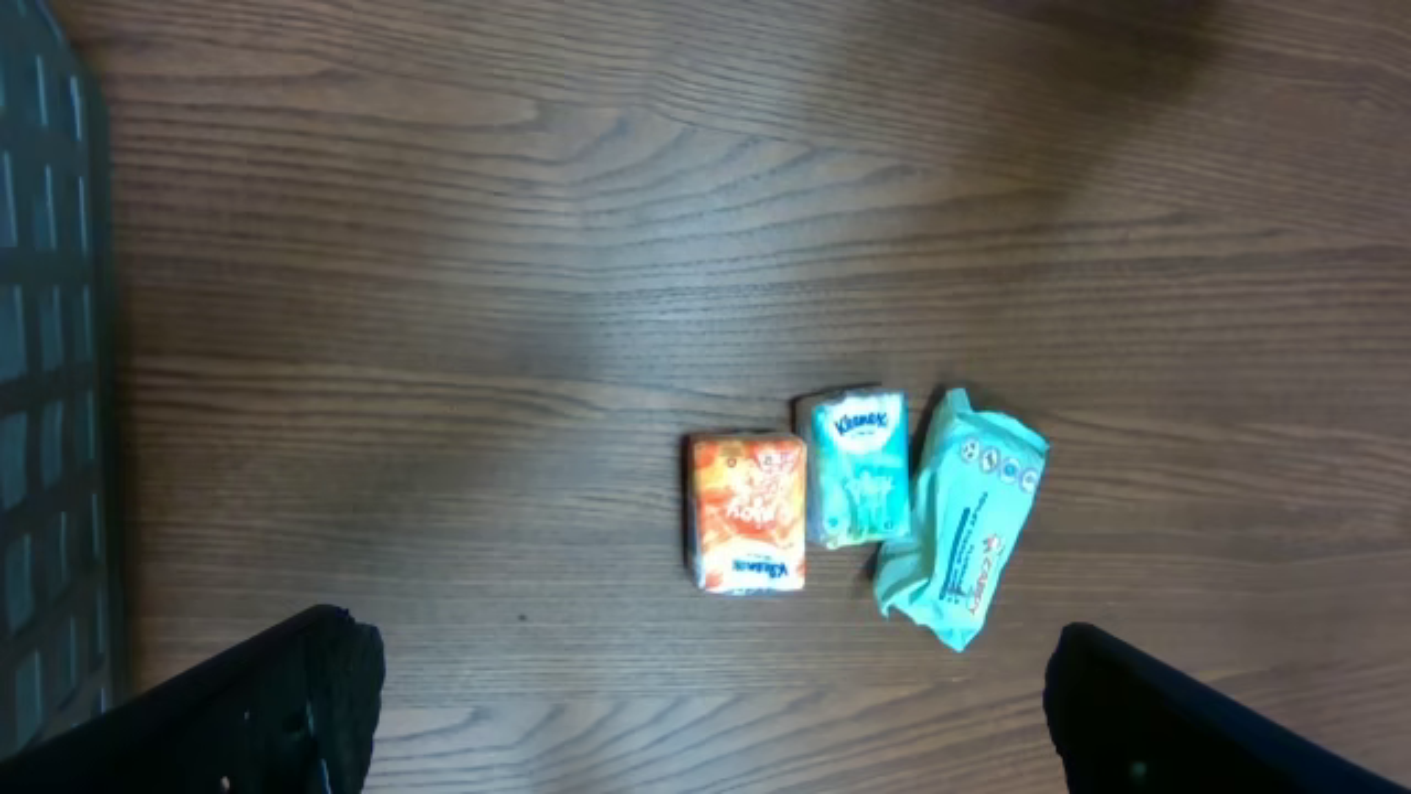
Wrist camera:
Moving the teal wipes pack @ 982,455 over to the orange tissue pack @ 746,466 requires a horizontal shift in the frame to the left.
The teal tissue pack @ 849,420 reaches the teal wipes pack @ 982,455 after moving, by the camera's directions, 74 millimeters right, 19 millimeters down and 28 millimeters forward.
